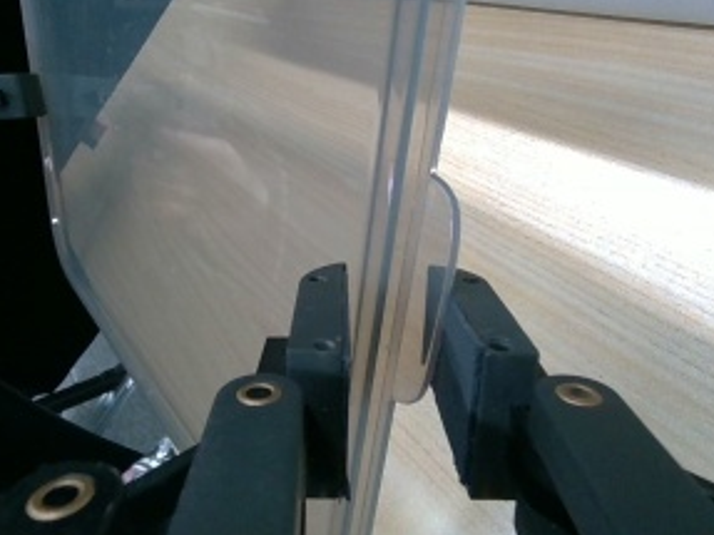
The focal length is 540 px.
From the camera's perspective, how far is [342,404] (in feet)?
0.257

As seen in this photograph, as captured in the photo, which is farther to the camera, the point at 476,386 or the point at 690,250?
the point at 690,250

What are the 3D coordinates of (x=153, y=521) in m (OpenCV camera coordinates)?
(-0.024, 0.030, 0.062)

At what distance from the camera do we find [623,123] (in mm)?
159

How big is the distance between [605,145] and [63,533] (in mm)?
160

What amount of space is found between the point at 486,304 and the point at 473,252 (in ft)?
0.278

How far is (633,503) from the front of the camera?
0.171ft

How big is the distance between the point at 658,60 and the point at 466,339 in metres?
0.127

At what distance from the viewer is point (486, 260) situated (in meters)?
0.168

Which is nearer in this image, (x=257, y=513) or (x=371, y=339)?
(x=257, y=513)

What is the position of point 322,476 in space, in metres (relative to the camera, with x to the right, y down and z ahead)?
(-0.005, 0.031, 0.079)

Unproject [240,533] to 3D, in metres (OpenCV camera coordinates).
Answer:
(-0.011, 0.024, 0.049)

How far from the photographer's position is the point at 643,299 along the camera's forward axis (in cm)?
13.8

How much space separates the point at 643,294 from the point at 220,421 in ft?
0.380

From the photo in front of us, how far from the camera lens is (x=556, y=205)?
0.161 m

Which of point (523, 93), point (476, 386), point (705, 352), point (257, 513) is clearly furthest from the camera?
point (523, 93)

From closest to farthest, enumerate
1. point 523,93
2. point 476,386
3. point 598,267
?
point 476,386
point 598,267
point 523,93

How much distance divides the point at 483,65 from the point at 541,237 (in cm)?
7.6

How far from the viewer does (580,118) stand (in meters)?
0.167

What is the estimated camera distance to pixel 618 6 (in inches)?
6.49

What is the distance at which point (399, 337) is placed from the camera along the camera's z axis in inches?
3.74

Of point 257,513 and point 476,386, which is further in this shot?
point 476,386

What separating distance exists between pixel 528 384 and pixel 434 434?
8.7cm
